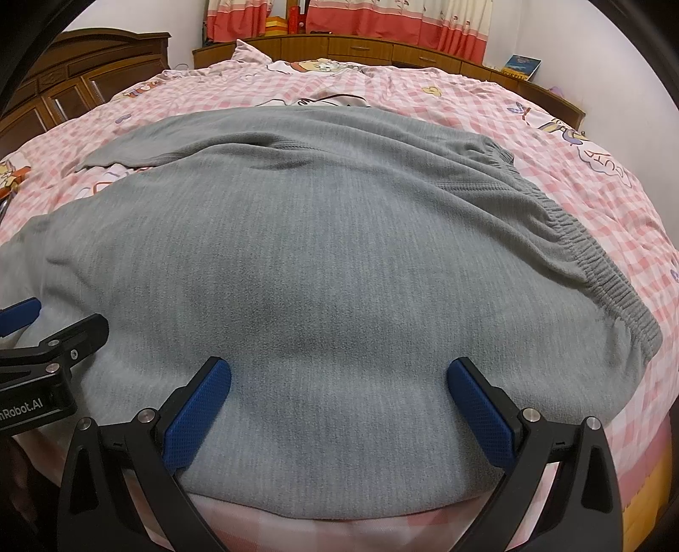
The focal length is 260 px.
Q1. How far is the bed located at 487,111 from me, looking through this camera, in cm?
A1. Close to 42.5 cm.

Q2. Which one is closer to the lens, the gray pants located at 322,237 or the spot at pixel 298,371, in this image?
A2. The spot at pixel 298,371 is in front.

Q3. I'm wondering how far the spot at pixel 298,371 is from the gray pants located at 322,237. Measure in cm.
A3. They're about 5.9 cm apart.

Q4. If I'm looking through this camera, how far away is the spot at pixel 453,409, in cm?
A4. The spot at pixel 453,409 sits about 9.0 cm away.

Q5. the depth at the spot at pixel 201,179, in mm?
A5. Approximately 133 mm.

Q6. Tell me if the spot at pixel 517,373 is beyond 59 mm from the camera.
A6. Yep.

